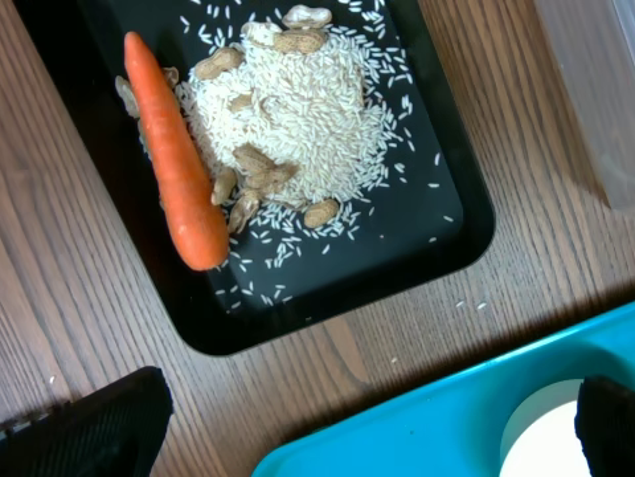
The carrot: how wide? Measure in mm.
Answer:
~23mm
